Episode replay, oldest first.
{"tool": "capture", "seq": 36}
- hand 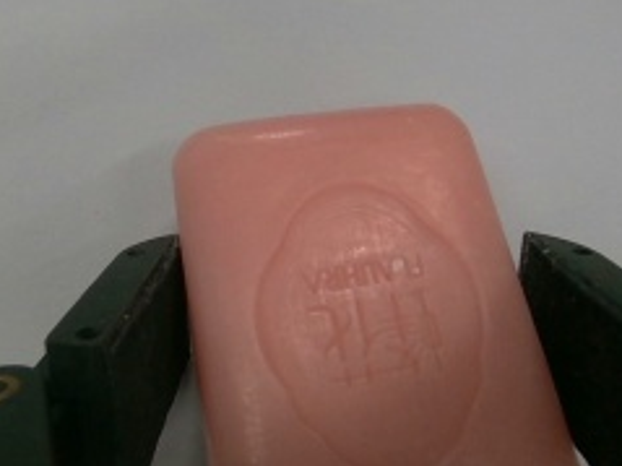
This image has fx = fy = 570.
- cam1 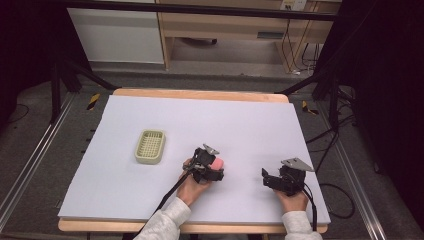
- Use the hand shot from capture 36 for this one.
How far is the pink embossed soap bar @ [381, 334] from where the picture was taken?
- Roughly 74 millimetres.
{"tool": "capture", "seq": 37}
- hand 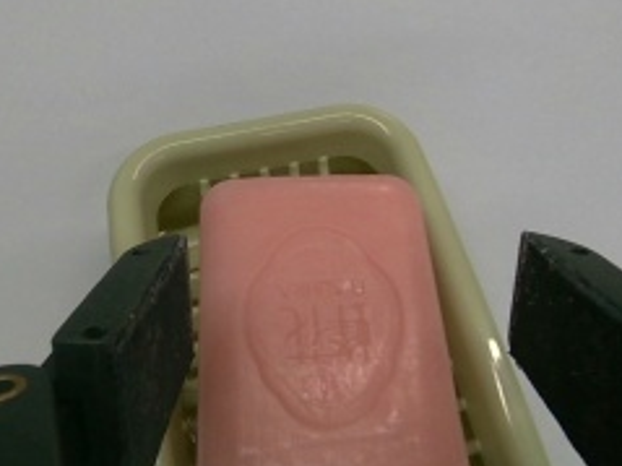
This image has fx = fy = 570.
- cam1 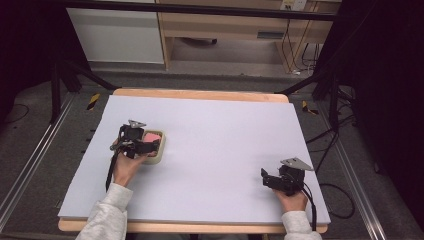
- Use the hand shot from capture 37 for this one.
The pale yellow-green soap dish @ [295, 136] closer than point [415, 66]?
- Yes.
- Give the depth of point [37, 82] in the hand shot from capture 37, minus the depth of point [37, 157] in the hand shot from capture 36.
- 82 millimetres.
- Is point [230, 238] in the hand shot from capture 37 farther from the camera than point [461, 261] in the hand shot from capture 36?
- Yes.
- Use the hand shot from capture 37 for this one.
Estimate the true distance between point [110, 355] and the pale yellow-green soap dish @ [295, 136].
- Roughly 103 millimetres.
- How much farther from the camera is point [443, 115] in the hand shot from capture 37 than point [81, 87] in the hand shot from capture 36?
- 74 millimetres.
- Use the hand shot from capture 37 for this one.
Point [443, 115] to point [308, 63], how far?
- Roughly 53 millimetres.
